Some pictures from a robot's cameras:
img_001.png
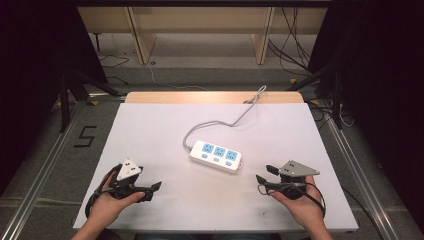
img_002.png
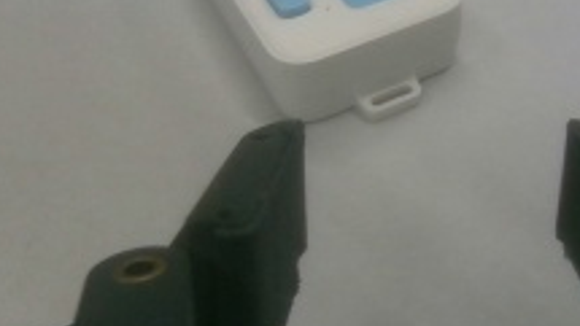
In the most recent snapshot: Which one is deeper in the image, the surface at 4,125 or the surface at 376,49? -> The surface at 4,125
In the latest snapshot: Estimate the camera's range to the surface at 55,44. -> Approx. 10 inches
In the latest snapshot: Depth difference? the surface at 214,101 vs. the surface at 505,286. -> Approx. 2 inches
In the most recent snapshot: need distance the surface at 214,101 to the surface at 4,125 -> Approx. 3 inches
